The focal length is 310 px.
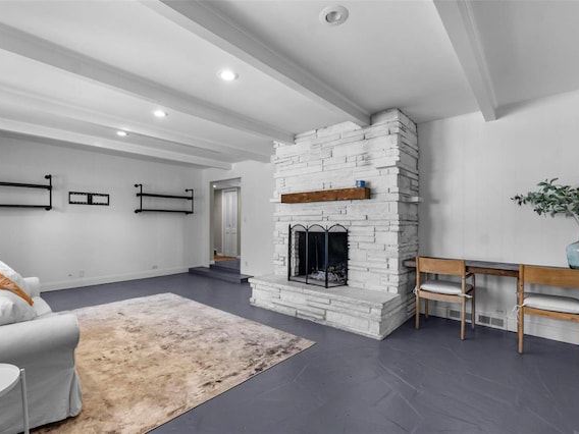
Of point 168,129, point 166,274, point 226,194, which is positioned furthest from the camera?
point 226,194

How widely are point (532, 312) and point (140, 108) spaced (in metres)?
4.47

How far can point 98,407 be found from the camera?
2096mm

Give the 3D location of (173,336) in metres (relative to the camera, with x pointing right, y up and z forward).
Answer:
(-1.24, -1.28, 3.33)

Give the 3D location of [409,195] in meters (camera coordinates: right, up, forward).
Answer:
(1.49, 0.27, 3.83)

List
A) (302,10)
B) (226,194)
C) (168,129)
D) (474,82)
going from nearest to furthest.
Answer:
(302,10), (474,82), (168,129), (226,194)

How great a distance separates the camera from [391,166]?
3.59 metres

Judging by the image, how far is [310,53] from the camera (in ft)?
7.91

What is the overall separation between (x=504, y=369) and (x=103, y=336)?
384 cm

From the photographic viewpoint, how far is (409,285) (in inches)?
152

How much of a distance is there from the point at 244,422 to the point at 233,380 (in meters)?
0.51

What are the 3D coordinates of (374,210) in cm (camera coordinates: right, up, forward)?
(105, 8, 378)

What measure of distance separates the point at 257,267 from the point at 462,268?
4037 millimetres

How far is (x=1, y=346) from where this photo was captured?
5.55ft

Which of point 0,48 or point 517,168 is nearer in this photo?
point 0,48

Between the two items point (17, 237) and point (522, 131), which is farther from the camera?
point (17, 237)

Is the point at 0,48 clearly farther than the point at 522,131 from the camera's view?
No

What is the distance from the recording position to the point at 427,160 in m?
4.01

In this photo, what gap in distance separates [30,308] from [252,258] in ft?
14.7

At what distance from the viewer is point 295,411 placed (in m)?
2.01

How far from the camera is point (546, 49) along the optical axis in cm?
238

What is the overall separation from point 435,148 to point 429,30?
2096 millimetres

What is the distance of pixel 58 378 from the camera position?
192cm
